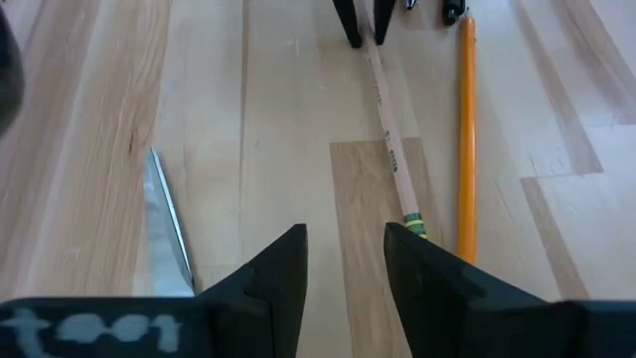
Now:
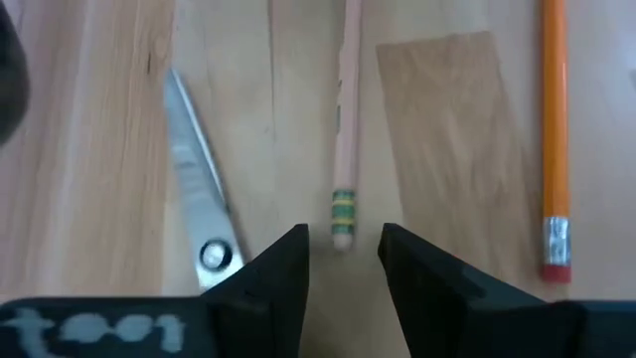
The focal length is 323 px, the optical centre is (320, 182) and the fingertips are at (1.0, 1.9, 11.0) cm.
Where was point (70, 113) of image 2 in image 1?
[50, 182]
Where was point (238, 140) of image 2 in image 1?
[207, 218]
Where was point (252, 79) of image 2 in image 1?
[223, 164]
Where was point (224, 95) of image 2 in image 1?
[197, 177]
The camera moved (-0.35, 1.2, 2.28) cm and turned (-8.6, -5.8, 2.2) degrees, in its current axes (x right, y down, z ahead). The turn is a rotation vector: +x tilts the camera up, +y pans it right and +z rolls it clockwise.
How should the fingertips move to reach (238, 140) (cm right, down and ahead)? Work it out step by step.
Same point in image 1: (207, 218)
Lens distortion: small
Without the rotation = (207, 218) rotated by (8.6, 5.8, -2.2) degrees = (244, 173)
Disparity in y = 173 - 140 = 33 px
Pixels from centre = 173 - 182 = -9 px
Depth = (focal length · move down - pixels from centre · move ahead) / disparity = (323 · 1.2 - (-9) · 2.28) / 33 = (387.6 - (-20.52)) / 33 = 408.12 / 33 = 12.4 cm
Right of the camera = (x - centre x) · depth / focal length = (238 - 320) · 12.4 / 323 = -3.1 cm
Down from the camera = (y - centre y) · depth / focal length = (140 - 182) · 12.4 / 323 = -1.6 cm
Offset = (right, down, depth) - fingertips = (-3.1, -1.6, 12.4) - (1.0, 1.9, 11.0) = (-4.1, -3.5, 1.4) cm
If I closed now, would that point be between the fingertips? no
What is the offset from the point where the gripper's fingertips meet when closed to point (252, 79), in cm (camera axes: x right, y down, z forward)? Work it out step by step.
Same point in image 1: (223, 164)
Lens distortion: small
Without the rotation = (223, 164) rotated by (8.6, 5.8, -2.2) degrees = (255, 119)
Disparity in y = 119 - 79 = 40 px
Pixels from centre = 119 - 182 = -63 px
Depth = (focal length · move down - pixels from centre · move ahead) / disparity = (323 · 1.2 - (-63) · 2.28) / 40 = (387.6 - (-143.64)) / 40 = 531.24 / 40 = 13.3 cm
Right of the camera = (x - centre x) · depth / focal length = (252 - 320) · 13.3 / 323 = -2.8 cm
Down from the camera = (y - centre y) · depth / focal length = (79 - 182) · 13.3 / 323 = -4.2 cm
Offset = (right, down, depth) - fingertips = (-2.8, -4.2, 13.3) - (1.0, 1.9, 11.0) = (-3.8, -6.1, 2.3) cm
If I closed now, would that point be between the fingertips? no
